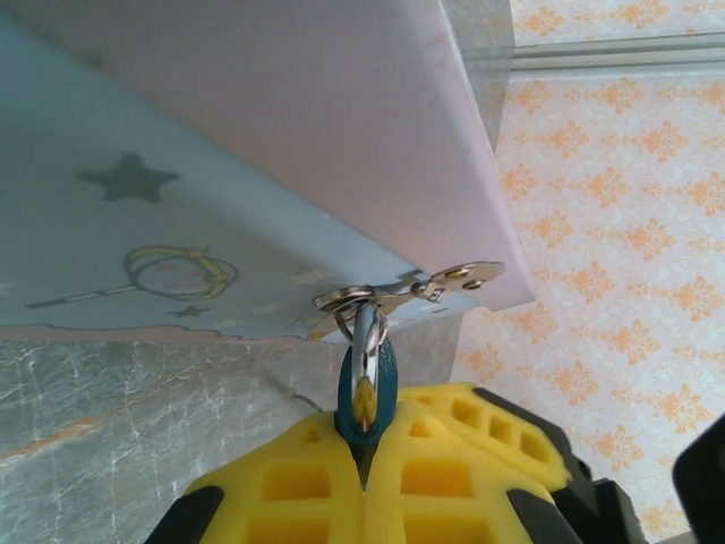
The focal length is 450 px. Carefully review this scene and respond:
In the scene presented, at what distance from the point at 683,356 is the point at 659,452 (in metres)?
0.127

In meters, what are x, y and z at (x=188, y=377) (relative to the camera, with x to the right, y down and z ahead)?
(-0.068, 0.042, 0.179)

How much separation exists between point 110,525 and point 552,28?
30.21 inches

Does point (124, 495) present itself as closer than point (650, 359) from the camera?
Yes

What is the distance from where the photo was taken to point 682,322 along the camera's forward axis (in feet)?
1.889

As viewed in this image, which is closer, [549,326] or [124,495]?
[124,495]

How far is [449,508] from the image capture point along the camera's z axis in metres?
0.061

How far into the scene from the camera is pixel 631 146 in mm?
637

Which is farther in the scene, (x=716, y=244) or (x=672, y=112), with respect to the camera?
(x=672, y=112)

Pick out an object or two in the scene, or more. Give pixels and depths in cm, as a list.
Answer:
- padlock [367, 385]: 8.1 cm

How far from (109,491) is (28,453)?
36mm

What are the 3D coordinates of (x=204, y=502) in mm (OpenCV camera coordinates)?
(-21, 32, 61)

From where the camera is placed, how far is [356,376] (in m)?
0.083

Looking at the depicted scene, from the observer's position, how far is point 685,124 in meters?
0.614

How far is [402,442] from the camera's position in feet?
0.249

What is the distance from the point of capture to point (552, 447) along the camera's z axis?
14.7 cm

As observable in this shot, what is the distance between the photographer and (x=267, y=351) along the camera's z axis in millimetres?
225

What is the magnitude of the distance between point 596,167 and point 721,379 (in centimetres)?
32.2
